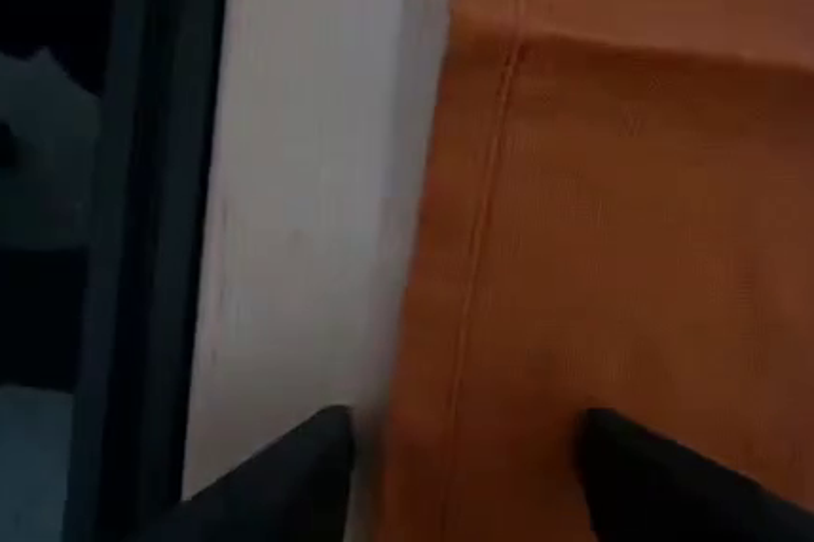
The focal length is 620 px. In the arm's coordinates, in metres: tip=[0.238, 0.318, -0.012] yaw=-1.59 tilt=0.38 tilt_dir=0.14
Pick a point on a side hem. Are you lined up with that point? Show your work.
Side hem: at (448, 374)
Going straight down, the gripper lands at: (467, 433)
Offset right in the image ≈ -0.003 m
Offset up in the image ≈ 0.011 m
Image right, in the arm's axes = (cos(yaw), sin(yaw)) = (cos(-1.59), sin(-1.59)) = (-0.019, -1.000)
Image up, in the arm's axes = (-sin(yaw), cos(yaw)) = (1.000, -0.019)
Move = offset right · image right + offset up · image up = -0.003 · (-0.019, -1.000) + 0.011 · (1.000, -0.019) = (0.011, 0.003) m
New position = tip + move = (0.238, 0.318) + (0.011, 0.003) = (0.249, 0.321) m
Distance to move = √(0.011² + 0.003²) = 0.011 m
Lined up (within 0.02 m)? 0.011 < 0.02, so yes
